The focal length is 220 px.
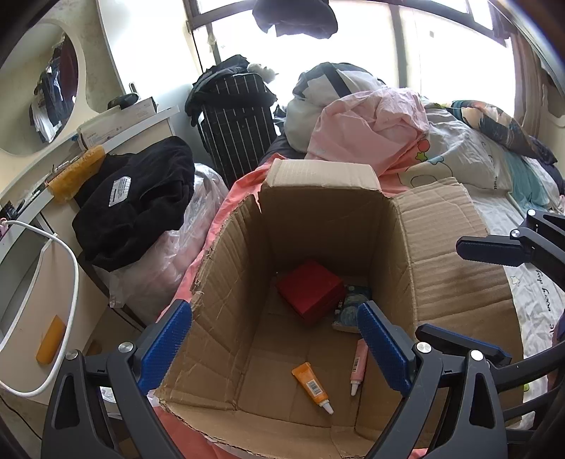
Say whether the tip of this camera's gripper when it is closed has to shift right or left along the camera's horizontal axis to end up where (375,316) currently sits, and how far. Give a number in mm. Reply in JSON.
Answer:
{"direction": "right", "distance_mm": 49}

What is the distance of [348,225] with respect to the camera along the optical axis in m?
0.257

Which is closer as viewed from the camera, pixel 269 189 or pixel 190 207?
pixel 269 189

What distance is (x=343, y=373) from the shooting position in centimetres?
22.1

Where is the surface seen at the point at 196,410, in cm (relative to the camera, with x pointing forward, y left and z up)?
(13.0, 6.4, -13.7)

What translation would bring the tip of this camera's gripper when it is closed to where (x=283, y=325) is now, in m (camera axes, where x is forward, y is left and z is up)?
(0.153, -0.014, -0.079)

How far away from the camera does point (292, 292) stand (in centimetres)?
27.2

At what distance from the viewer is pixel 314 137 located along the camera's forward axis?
52.5 cm

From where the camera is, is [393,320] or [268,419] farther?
[268,419]

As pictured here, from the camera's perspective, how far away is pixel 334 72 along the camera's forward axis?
0.475 m

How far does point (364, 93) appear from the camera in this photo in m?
0.436

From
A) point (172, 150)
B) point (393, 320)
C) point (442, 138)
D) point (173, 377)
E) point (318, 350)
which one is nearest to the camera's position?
point (173, 377)

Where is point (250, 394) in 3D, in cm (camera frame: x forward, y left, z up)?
(21.8, 2.9, -18.8)

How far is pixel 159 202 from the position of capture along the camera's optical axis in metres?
0.271

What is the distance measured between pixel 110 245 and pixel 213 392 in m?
0.242

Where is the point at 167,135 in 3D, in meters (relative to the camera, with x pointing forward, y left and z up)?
(0.506, 0.299, 0.299)

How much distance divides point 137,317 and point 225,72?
87.9 cm

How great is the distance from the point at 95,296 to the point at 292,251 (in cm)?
34.8

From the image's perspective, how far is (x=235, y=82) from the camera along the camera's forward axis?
64.5 centimetres

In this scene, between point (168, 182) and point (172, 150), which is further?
point (172, 150)

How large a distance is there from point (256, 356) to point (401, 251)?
0.703ft

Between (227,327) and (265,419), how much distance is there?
0.125 m

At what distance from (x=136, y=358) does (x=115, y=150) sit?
475 mm

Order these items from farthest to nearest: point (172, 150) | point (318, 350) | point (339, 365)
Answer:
1. point (172, 150)
2. point (318, 350)
3. point (339, 365)

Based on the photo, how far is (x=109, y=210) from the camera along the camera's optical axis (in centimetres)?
26.8

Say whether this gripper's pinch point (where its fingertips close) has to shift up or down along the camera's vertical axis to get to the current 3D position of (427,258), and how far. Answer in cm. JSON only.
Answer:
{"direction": "up", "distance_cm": 2.2}

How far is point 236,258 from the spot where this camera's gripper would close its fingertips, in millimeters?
110
